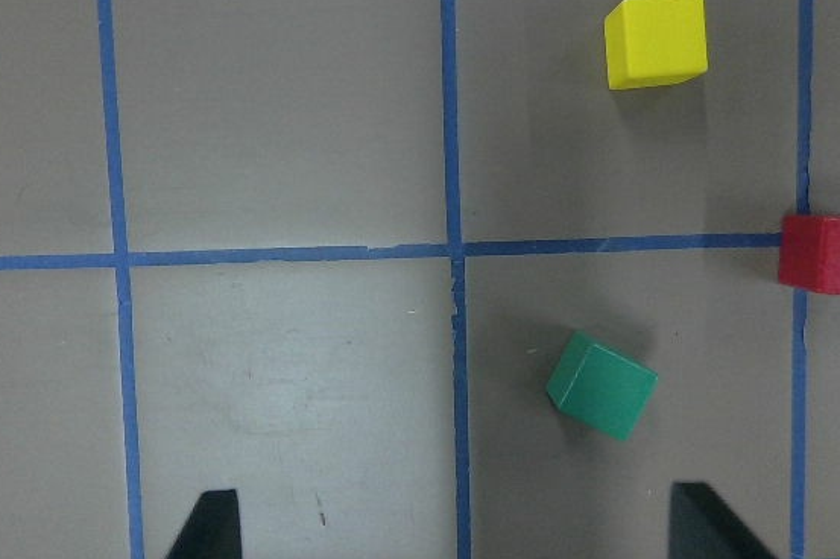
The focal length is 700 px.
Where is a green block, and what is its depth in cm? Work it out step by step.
Pixel: (600, 385)
Opposite edges: (556, 365), (643, 408)
Size in pixels = √((643 - 556)² + (408 - 365)²) = 97 px
Actual size ≈ 6.2 cm
Distance from the camera = focal length · actual size / size in pixels = 700 · 6.2 / 97 = 44.7 cm
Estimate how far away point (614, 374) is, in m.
0.451
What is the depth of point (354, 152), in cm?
49.6
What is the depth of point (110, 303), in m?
0.508
